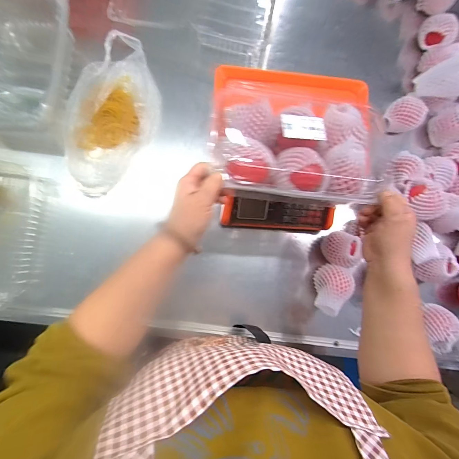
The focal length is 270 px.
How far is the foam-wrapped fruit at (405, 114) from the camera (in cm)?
61.0
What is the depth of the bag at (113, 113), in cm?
56.1
